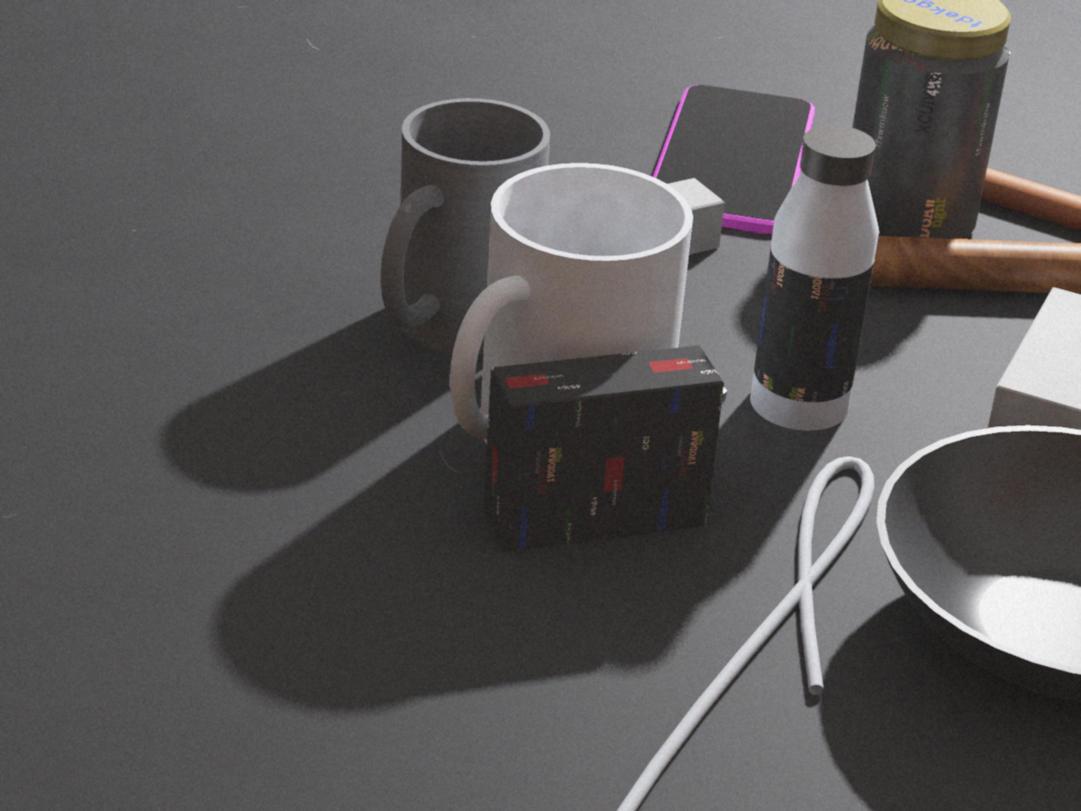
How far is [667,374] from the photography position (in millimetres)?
828

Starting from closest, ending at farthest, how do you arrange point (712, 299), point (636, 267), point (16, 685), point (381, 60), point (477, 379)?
point (16, 685)
point (636, 267)
point (477, 379)
point (712, 299)
point (381, 60)

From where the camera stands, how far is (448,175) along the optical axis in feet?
3.001

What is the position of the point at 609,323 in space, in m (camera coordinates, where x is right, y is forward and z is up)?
(0.028, 0.843, 0.033)

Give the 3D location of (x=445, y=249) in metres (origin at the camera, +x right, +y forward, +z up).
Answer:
(-0.042, 0.935, 0.069)

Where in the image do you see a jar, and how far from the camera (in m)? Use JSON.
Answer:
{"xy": [931, 111], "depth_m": 1.023}

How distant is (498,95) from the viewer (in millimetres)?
1196

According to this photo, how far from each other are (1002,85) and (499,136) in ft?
0.844

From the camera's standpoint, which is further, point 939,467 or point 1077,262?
point 1077,262

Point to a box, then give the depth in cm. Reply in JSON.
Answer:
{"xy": [601, 446], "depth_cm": 82.6}

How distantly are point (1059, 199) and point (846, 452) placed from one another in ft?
0.851

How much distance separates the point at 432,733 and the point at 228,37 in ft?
1.994

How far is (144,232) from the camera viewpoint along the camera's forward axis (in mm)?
1040

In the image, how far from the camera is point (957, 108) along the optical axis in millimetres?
1022

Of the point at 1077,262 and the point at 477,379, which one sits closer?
the point at 477,379

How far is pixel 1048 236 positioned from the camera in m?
1.093

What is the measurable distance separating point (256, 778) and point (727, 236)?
45.0 centimetres

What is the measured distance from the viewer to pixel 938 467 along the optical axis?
847 mm

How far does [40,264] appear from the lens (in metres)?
1.009
